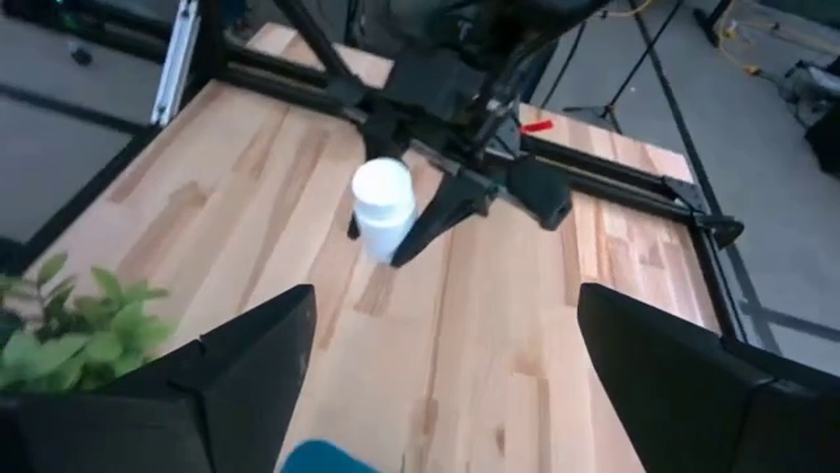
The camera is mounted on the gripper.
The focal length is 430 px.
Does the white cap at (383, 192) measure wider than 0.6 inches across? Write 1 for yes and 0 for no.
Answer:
1
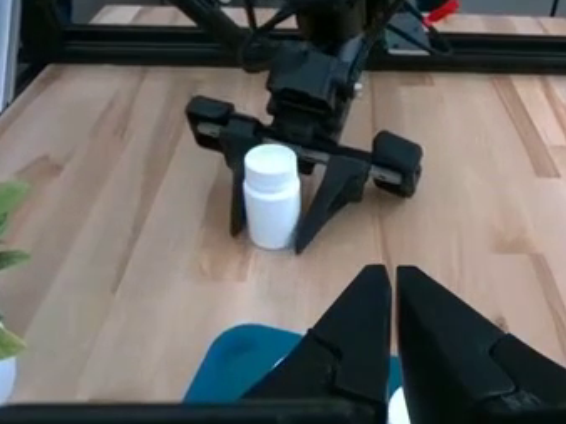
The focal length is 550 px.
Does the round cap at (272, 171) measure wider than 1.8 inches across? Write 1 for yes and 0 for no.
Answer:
0
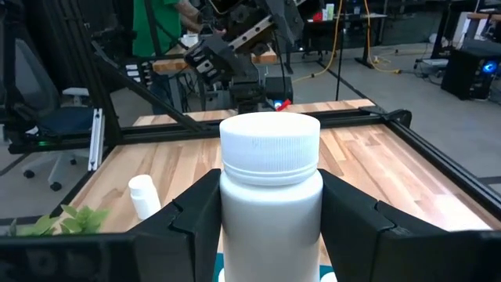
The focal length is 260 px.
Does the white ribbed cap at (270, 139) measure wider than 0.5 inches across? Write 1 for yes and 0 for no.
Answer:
1
